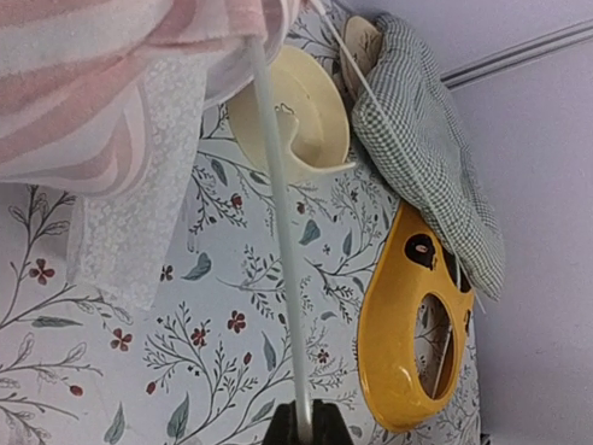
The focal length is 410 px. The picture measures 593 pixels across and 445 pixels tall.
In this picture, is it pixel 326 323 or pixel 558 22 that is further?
pixel 558 22

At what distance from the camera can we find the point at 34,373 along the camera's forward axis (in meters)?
0.18

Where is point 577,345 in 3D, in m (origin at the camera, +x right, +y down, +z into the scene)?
(0.495, 0.221, 0.587)

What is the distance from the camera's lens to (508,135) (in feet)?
2.39

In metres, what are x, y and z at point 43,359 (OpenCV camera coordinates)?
(-0.137, 0.075, 0.187)

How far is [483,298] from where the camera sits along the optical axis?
723 millimetres

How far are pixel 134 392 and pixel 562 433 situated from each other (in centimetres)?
73.3

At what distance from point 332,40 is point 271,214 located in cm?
27.9

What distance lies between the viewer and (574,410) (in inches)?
22.34

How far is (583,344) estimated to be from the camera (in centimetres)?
58.0

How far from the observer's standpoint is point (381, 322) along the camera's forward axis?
0.41 meters

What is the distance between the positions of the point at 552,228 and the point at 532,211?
52 millimetres

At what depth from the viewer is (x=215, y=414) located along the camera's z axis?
10.31 inches

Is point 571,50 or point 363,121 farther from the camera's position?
point 571,50

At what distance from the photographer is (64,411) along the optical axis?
0.614ft

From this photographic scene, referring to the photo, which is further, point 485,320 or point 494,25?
point 485,320

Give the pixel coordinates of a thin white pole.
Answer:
(281, 229)

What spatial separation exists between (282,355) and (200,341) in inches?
3.21
